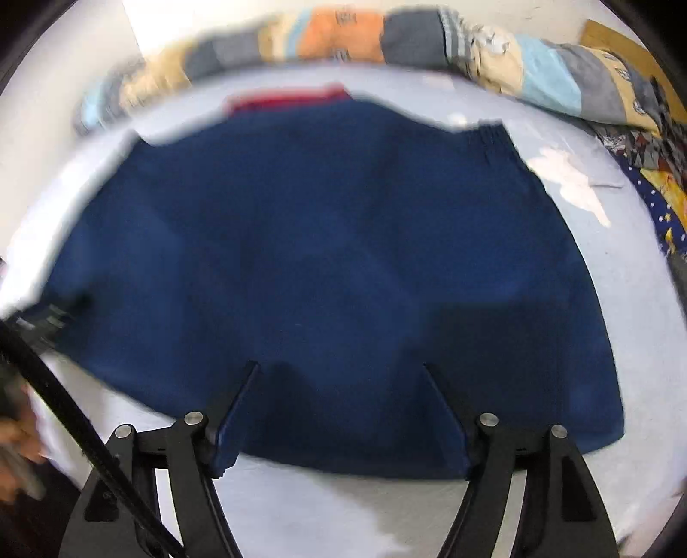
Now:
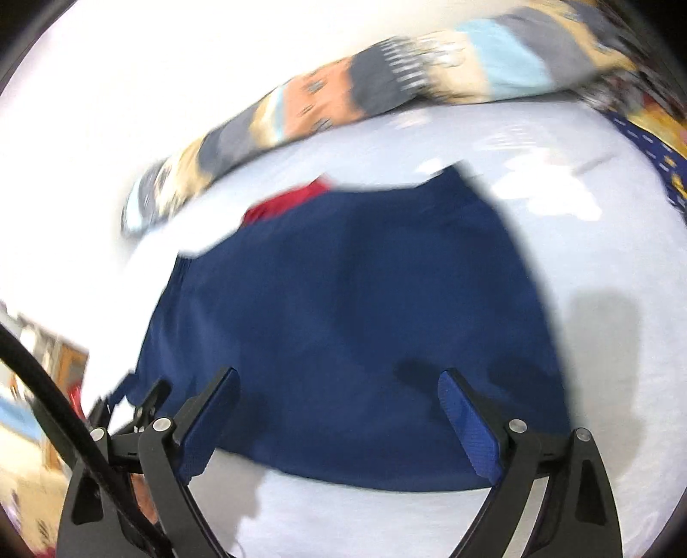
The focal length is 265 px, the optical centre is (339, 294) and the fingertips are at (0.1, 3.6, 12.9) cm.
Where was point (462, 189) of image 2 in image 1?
[509, 145]
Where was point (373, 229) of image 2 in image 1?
[410, 144]
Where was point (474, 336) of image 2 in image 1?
[529, 286]
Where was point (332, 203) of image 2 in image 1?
[360, 106]
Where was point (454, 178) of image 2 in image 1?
[501, 133]
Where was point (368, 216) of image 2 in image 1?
[405, 133]
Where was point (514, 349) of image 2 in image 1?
[563, 311]
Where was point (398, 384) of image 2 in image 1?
[433, 328]
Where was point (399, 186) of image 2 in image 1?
[432, 121]
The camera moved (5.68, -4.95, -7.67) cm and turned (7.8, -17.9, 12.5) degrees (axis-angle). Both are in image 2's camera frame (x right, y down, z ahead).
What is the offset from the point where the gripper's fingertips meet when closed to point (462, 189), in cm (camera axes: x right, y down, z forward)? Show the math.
Same point in image 1: (509, 145)
Lens distortion: too large to triangulate
Depth by eye ≈ 24.1 cm
Right of the camera ≈ 13.0 cm
Down from the camera ≈ -11.1 cm
Offset = (right, down, depth) - fingertips = (13.0, -11.1, 24.1) - (0.1, 3.6, 12.9) = (12.9, -14.7, 11.2) cm
Would the fingertips close on that exact spot? no
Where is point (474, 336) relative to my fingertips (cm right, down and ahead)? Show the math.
Same point in image 1: (529, 286)
Lens distortion: too large to triangulate
Depth by eye ≈ 17.1 cm
Right of the camera ≈ 9.7 cm
Down from the camera ≈ 3.0 cm
Offset = (right, down, depth) - fingertips = (9.7, 3.0, 17.1) - (0.1, 3.6, 12.9) = (9.6, -0.6, 4.2) cm
Would the fingertips close on that exact spot? no
